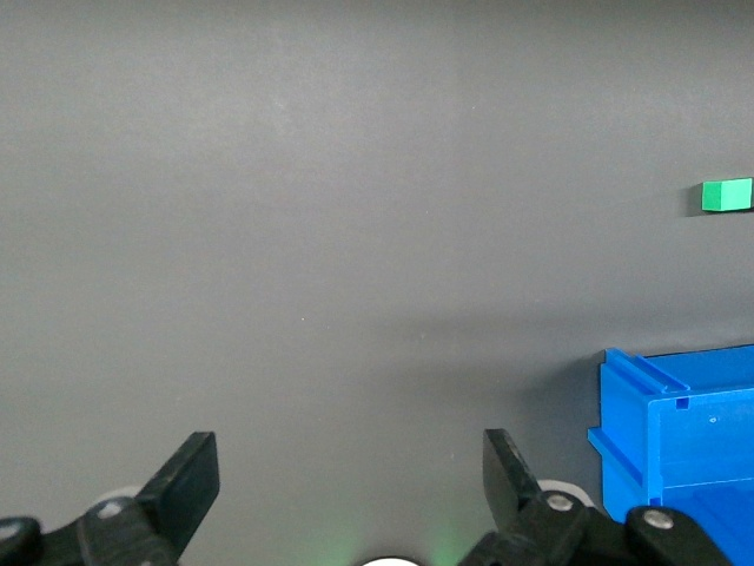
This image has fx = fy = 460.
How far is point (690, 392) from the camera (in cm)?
47.4
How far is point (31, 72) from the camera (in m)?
0.54
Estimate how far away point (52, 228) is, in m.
0.57
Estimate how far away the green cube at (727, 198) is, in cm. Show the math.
Actual size ≈ 3.5 cm
Edge pixels: (726, 181), (728, 210)
Apparent size = sqrt((728 - 726)^2 + (210 - 181)^2) = 29 px
Depth = focal length * actual size / apparent size = 460 * 3.5 / 29 = 55.5 cm
